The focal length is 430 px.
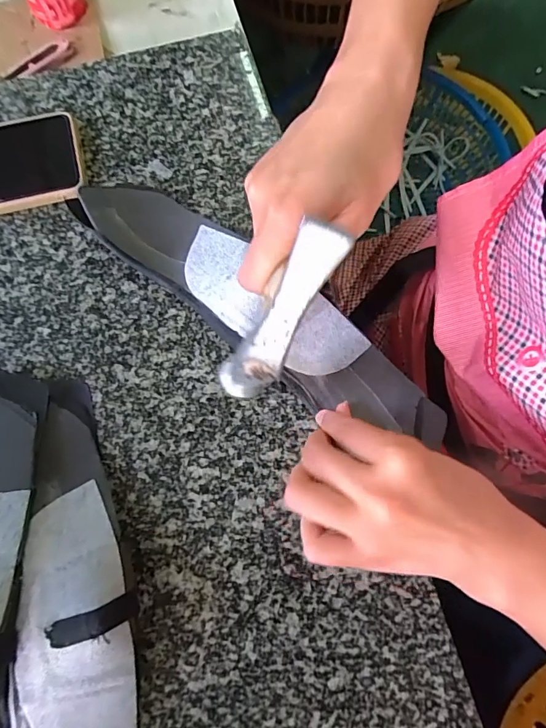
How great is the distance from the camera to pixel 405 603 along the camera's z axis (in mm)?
283

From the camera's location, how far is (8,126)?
359 mm

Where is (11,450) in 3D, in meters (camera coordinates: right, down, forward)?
(-0.168, 0.056, 0.278)

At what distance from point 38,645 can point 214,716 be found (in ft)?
0.38

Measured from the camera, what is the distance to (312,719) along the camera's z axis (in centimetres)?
26.7

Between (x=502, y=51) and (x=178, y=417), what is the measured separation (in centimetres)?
153.5

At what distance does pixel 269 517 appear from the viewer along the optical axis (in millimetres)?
295

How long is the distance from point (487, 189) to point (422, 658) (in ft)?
1.03

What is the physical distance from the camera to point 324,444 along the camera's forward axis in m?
0.26

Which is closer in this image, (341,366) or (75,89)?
(341,366)

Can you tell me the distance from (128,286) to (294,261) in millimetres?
199

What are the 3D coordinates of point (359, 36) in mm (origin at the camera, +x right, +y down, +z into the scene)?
(49, -186, 245)

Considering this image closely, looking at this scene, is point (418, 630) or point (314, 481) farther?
point (418, 630)

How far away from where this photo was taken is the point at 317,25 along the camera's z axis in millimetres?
703

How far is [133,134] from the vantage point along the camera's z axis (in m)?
0.37

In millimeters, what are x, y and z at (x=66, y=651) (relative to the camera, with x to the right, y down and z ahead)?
(-111, 155, 233)

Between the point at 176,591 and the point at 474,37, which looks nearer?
the point at 176,591

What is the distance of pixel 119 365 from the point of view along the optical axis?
0.32 m

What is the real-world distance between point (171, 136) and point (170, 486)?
0.28 m

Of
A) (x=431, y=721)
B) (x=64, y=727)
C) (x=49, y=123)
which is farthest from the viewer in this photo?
(x=49, y=123)

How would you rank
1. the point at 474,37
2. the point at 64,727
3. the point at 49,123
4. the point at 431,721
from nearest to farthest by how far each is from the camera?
the point at 64,727 → the point at 431,721 → the point at 49,123 → the point at 474,37

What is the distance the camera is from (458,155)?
41.48 inches

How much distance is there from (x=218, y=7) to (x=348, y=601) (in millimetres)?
532
